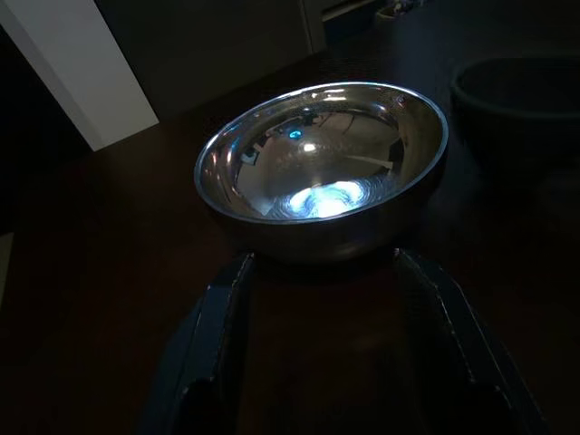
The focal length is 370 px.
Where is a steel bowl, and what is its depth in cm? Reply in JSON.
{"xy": [321, 172], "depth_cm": 29.0}
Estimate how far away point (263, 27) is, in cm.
91.0
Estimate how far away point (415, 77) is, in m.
0.42
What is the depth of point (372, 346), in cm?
19.7
